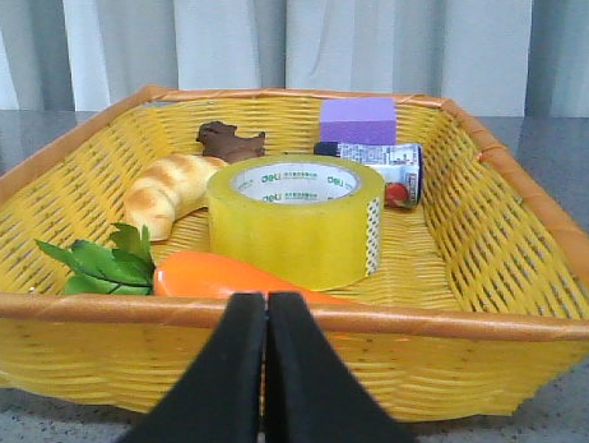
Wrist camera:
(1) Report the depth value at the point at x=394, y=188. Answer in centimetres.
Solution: 44.8cm
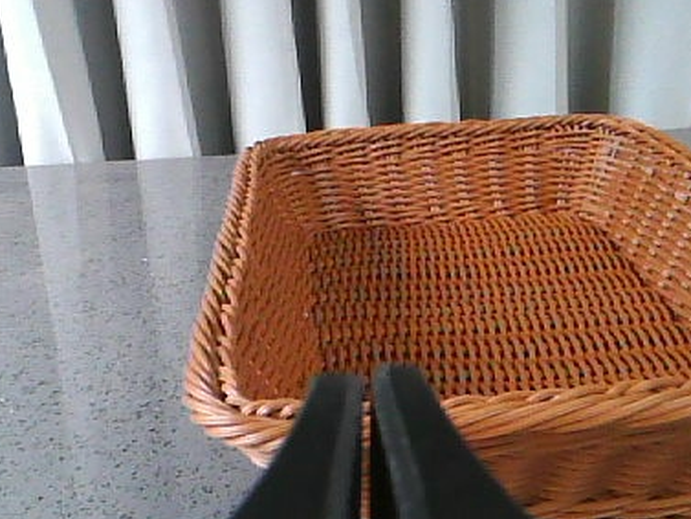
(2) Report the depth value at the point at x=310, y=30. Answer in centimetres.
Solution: 76.2cm
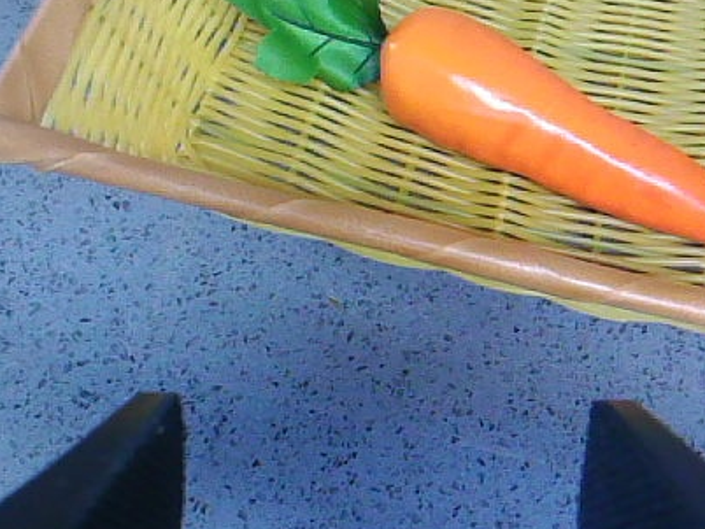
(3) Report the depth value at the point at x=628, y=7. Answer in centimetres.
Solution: 33.3cm
